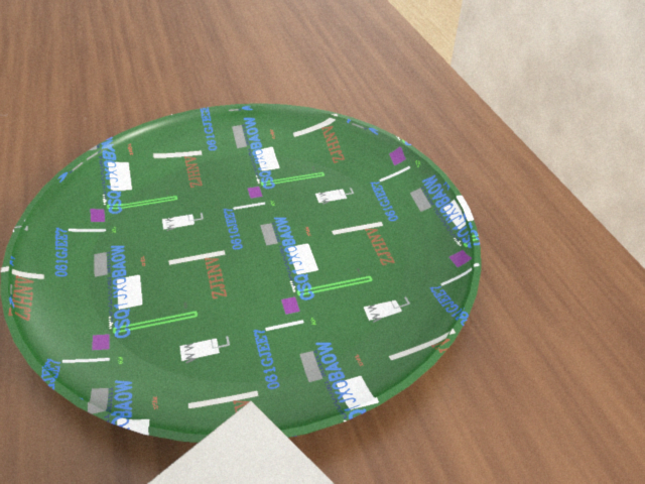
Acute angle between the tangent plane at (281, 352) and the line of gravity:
90 degrees
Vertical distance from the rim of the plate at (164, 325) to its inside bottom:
15 millimetres
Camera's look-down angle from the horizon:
45 degrees
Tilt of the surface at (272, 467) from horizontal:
0 degrees
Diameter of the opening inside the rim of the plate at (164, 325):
229 millimetres
